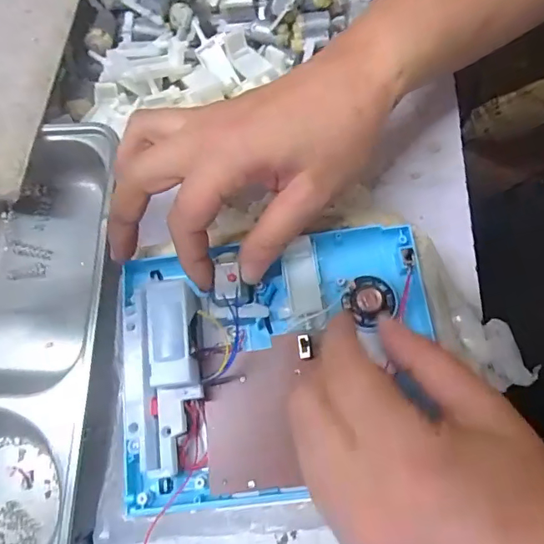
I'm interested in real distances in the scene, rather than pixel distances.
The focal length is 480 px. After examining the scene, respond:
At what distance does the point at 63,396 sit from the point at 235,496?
10.9 centimetres

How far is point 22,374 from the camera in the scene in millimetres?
286

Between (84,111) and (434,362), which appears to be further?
(84,111)

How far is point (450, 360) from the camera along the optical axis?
19.5 cm

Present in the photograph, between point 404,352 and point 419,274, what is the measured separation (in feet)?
0.239

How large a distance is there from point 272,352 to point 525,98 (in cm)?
57.7

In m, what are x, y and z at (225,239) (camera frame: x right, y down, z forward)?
(-0.027, -0.019, 0.279)

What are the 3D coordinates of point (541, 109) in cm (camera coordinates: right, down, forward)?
(35.4, -21.3, 63.4)

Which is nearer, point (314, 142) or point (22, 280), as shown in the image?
point (314, 142)

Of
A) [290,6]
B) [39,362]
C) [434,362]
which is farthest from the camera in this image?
[290,6]

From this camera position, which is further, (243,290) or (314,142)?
(243,290)

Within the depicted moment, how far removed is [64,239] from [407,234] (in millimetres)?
220

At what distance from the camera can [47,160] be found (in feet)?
1.087

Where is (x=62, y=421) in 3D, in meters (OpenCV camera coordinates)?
(-0.113, 0.081, 0.260)

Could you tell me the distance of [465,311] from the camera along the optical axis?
10.31 inches

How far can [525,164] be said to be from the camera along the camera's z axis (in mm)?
816

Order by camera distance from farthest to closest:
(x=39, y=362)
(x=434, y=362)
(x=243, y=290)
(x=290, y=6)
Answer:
(x=290, y=6), (x=39, y=362), (x=243, y=290), (x=434, y=362)

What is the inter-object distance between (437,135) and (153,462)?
26.8cm

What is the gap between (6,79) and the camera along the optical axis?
311mm

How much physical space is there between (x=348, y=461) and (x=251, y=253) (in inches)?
4.51

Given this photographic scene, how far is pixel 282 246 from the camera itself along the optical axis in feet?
0.799

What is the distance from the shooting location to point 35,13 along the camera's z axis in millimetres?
323

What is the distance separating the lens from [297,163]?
0.217m
